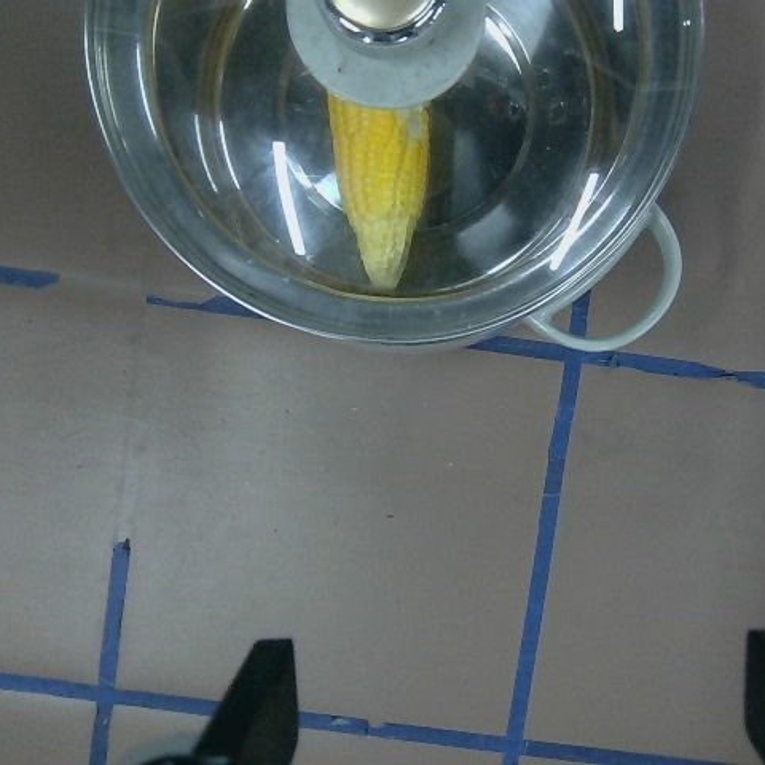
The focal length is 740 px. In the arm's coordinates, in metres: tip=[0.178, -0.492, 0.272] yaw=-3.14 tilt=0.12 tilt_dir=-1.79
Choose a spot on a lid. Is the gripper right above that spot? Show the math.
Lid: pixel (555, 134)
Going straight down, the gripper lands at: (470, 483)
Error right in the picture ≈ 0.044 m
Error up in the picture ≈ 0.186 m
Picture right, in the arm's axes = (cos(yaw), sin(yaw)) = (cos(-3.14), sin(-3.14)) = (-1.000, -0.002)
Picture up, in the arm's axes = (-sin(yaw), cos(yaw)) = (0.002, -1.000)
Move = error right × picture right + error up × picture up = 0.044 × (-1.000, -0.002) + 0.186 × (0.002, -1.000) = (-0.044, -0.186) m
Goal = tip + move = (0.178, -0.492) + (-0.044, -0.186) = (0.134, -0.678) m
Distance to move = √((-0.044)² + (-0.186)²) = 0.191 m
Lined up (within 0.02 m)? 0.191 ≥ 0.02, so no
